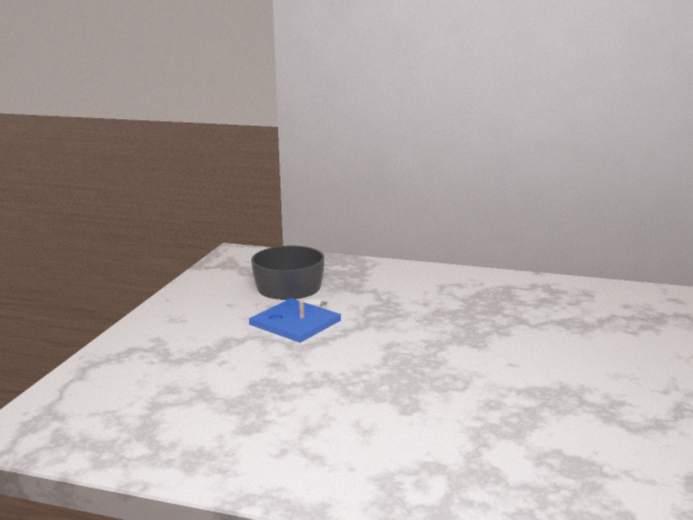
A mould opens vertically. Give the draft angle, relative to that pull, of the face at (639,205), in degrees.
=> 0 degrees
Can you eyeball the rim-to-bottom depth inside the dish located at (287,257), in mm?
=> 36 mm
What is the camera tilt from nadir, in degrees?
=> 69 degrees
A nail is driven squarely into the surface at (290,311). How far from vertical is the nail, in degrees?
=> 0 degrees
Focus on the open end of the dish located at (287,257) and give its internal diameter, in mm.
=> 88 mm
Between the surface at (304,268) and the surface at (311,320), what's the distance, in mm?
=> 90 mm
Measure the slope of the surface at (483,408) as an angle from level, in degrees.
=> 0 degrees
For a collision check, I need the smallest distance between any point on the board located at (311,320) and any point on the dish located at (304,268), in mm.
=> 12 mm
